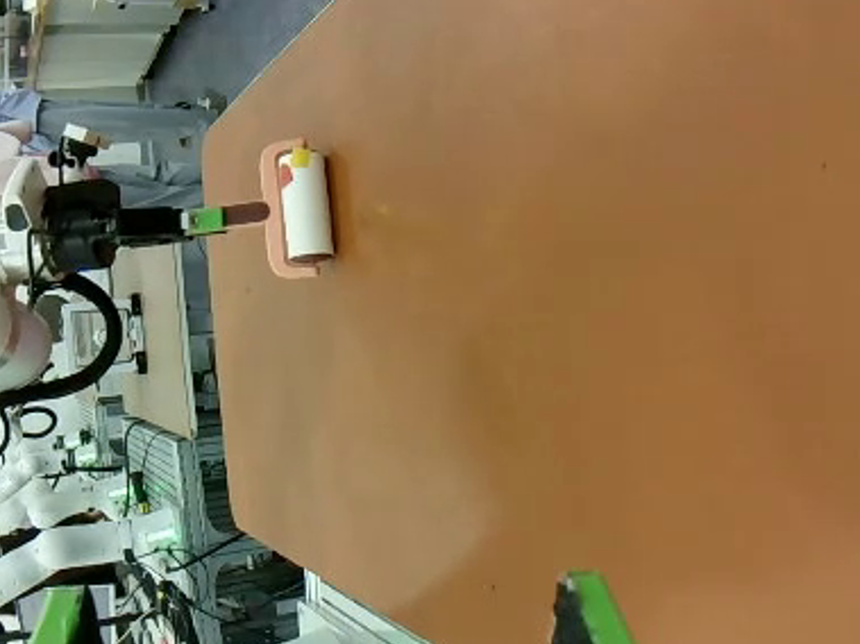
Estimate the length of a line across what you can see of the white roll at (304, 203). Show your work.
Physical span: about 11.1 cm
Edges: (299, 148), (311, 261)
Span in the image = sqrt((311 - 299)^2 + (261 - 148)^2) = 114 px
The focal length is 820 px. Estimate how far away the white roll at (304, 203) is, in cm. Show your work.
Distance = focal length * physical span / span in the image = 820 * 11.1 / 114 = 79.8 cm
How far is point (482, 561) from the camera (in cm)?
60.9
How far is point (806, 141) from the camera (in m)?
0.315
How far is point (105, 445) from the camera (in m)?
3.430
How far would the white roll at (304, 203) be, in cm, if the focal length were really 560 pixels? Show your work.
Distance = focal length * physical span / span in the image = 560 * 11.1 / 114 = 54.5 cm
